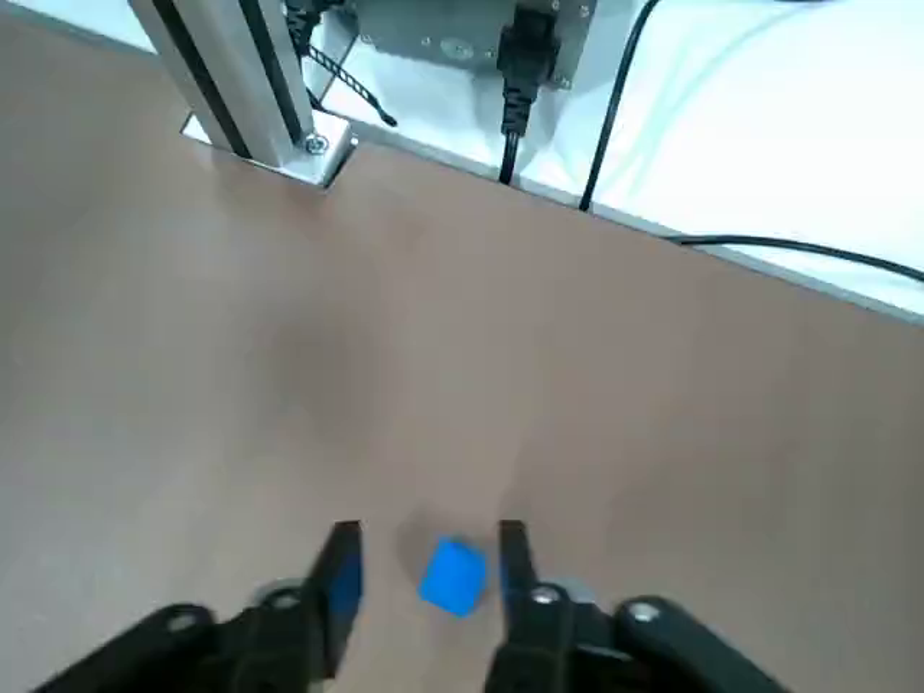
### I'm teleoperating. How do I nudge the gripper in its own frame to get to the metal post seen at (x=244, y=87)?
Left 3.1 in; up 5.9 in; forward 3.2 in

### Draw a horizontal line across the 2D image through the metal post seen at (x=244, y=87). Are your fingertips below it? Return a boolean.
True

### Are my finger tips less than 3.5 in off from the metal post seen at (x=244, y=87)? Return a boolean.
False

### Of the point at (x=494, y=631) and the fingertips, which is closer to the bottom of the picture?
The point at (x=494, y=631)

